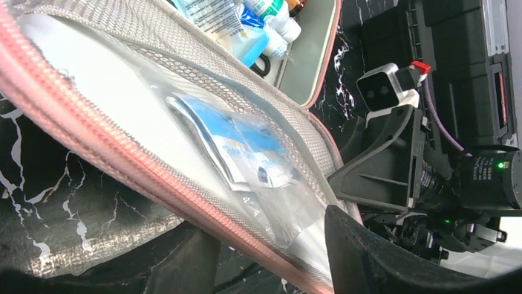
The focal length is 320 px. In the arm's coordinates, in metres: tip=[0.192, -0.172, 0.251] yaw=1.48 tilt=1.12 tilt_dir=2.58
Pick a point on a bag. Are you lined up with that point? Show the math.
Bag: at (21, 73)
Spot straight below the gripper: (112, 197)
Error right in the image ≈ -0.094 m
Error up in the image ≈ 0.041 m
Image right, in the arm's axes = (cos(yaw), sin(yaw)) = (cos(1.48), sin(1.48)) = (0.091, 0.996)
Image up, in the arm's axes = (-sin(yaw), cos(yaw)) = (-0.996, 0.091)
Move = error right * image right + error up * image up = -0.094 * (0.091, 0.996) + 0.041 * (-0.996, 0.091) = (-0.049, -0.090) m
New position = tip + move = (0.192, -0.172) + (-0.049, -0.090) = (0.143, -0.262) m
Distance to move = sqrt((-0.049)^2 + (-0.090)^2) = 0.102 m
Lined up (within 0.02 m)? 0.102 >= 0.02, so no
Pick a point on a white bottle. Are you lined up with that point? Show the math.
White bottle: at (262, 4)
Spot straight below the gripper: (112, 197)
Error right in the image ≈ 0.148 m
Error up in the image ≈ 0.234 m
Image right, in the arm's axes = (cos(yaw), sin(yaw)) = (cos(1.48), sin(1.48)) = (0.091, 0.996)
Image up, in the arm's axes = (-sin(yaw), cos(yaw)) = (-0.996, 0.091)
Move = error right * image right + error up * image up = 0.148 * (0.091, 0.996) + 0.234 * (-0.996, 0.091) = (-0.220, 0.169) m
New position = tip + move = (0.192, -0.172) + (-0.220, 0.169) = (-0.028, -0.003) m
Distance to move = sqrt((-0.220)^2 + 0.169^2) = 0.277 m
Lined up (within 0.02 m)? 0.277 >= 0.02, so no
